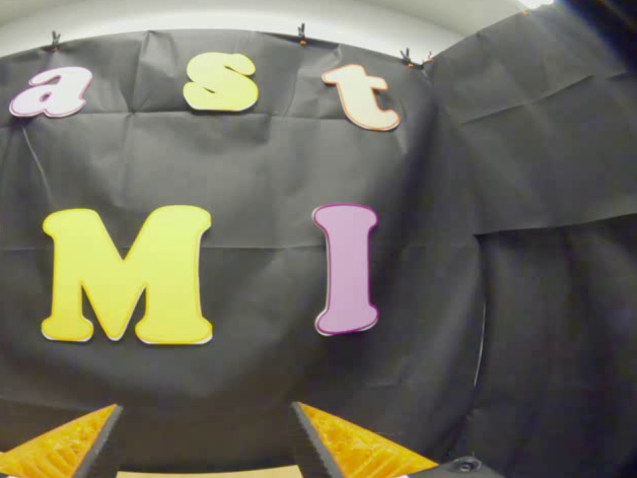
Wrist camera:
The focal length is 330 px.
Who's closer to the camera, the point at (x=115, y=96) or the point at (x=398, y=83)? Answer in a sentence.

Of the point at (x=115, y=96) and the point at (x=398, y=83), the one in front from the camera's view is the point at (x=115, y=96).

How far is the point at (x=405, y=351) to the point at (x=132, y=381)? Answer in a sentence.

The estimated distance from the point at (x=132, y=381) to the point at (x=405, y=351) is 25.8 inches.

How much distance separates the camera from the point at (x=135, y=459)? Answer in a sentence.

The distance from the camera to the point at (x=135, y=459) is 19.1 inches.

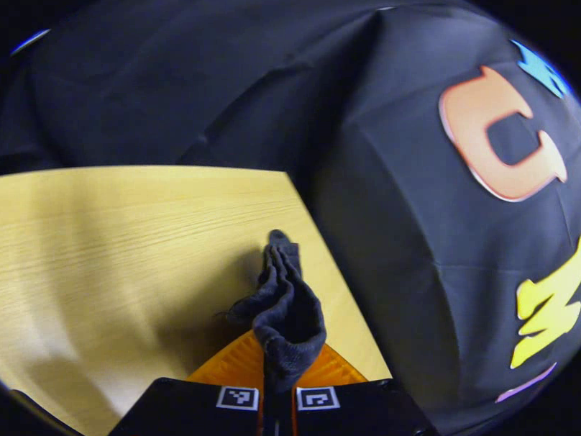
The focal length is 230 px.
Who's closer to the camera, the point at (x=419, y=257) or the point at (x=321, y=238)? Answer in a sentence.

Of the point at (x=419, y=257) and the point at (x=321, y=238), the one in front from the camera's view is the point at (x=419, y=257).

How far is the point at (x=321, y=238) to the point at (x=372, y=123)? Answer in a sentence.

The estimated distance from the point at (x=372, y=123) to the point at (x=321, y=238) is 10.3 inches.

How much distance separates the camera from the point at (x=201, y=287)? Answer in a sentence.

The distance from the camera to the point at (x=201, y=287) is 7.7 inches.

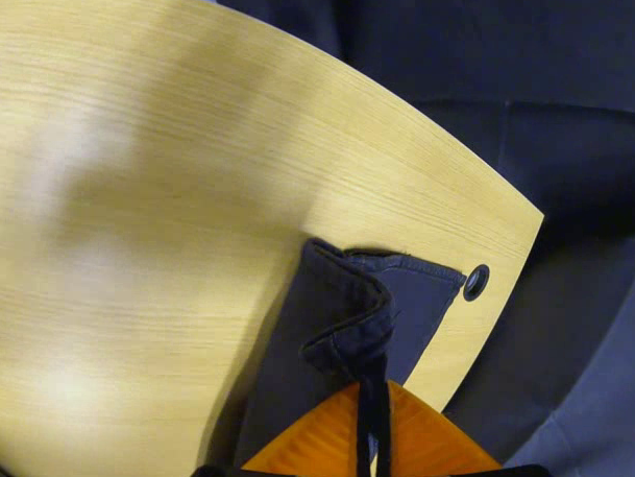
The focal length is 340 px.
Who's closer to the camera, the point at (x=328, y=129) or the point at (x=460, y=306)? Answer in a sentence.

Of the point at (x=328, y=129) and the point at (x=460, y=306), the one in front from the camera's view is the point at (x=328, y=129).

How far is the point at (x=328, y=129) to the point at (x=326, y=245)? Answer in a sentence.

The estimated distance from the point at (x=326, y=245) to the point at (x=328, y=129) is 3.7 inches.

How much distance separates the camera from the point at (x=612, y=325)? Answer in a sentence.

The distance from the camera to the point at (x=612, y=325) is 12.9 inches.

